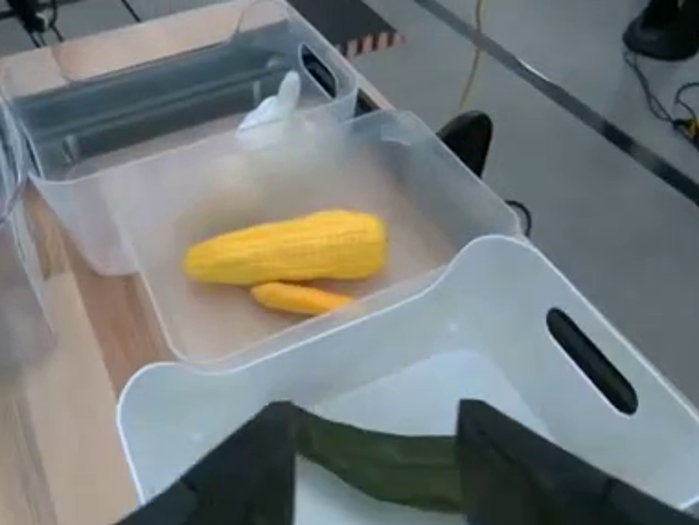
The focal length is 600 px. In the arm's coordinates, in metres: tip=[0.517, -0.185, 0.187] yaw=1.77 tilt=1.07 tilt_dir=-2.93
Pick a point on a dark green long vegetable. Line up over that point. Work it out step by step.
Dark green long vegetable: pixel (396, 468)
Where the gripper would land: below the picture
Gap right in the picture ≈ 0.020 m
Gap up in the picture ≈ 0.067 m
Picture right, in the arm's axes = (cos(yaw), sin(yaw)) = (cos(1.77), sin(1.77)) = (-0.198, 0.980)
Picture up, in the arm's axes = (-sin(yaw), cos(yaw)) = (-0.980, -0.198)
Move = gap right × picture right + gap up × picture up = 0.020 × (-0.198, 0.980) + 0.067 × (-0.980, -0.198) = (-0.070, 0.006) m
New position = tip + move = (0.517, -0.185) + (-0.070, 0.006) = (0.447, -0.179) m
Length of the move = √((-0.070)² + 0.006²) = 0.070 m
Lined up before moving (within 0.02 m)? 0.070 ≥ 0.02, so no
